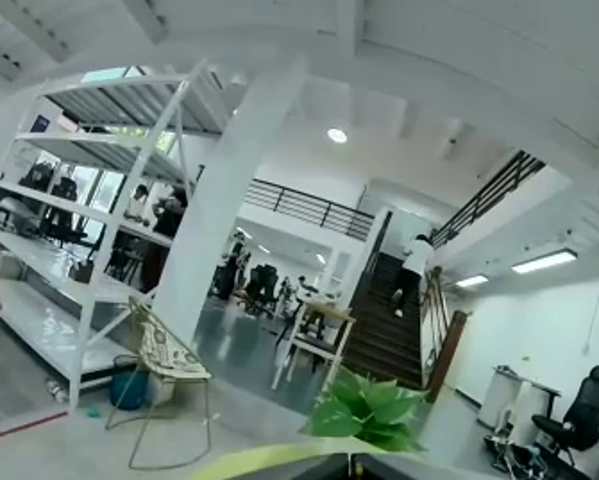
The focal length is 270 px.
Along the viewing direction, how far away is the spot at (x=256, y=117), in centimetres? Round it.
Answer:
182 centimetres.
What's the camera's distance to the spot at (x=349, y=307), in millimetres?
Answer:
2982 millimetres.
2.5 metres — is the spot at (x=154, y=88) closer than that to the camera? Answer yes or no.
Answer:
Yes.
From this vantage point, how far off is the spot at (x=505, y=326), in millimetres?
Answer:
3158 millimetres.
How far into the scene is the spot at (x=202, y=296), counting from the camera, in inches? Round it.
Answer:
67 inches.
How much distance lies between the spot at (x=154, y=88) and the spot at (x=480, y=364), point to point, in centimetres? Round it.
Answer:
496 centimetres.
